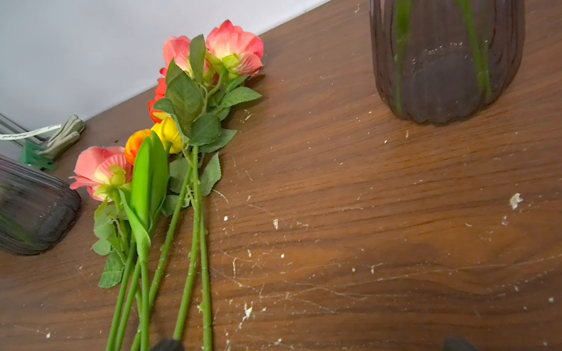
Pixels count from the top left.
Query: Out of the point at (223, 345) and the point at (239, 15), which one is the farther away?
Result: The point at (239, 15)
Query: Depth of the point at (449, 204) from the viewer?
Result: About 0.176m
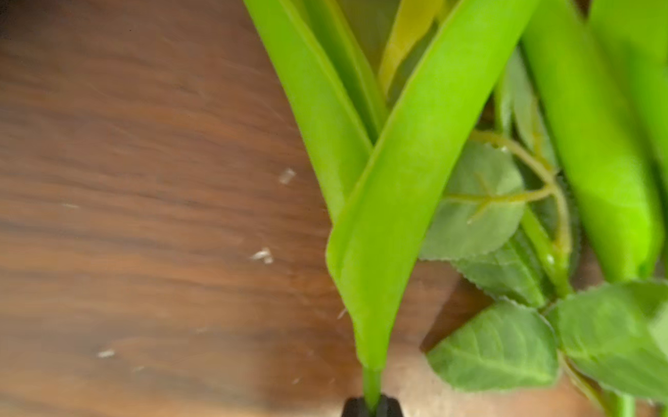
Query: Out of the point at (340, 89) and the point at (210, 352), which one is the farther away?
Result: The point at (210, 352)
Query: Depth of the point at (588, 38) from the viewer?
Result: About 0.081m
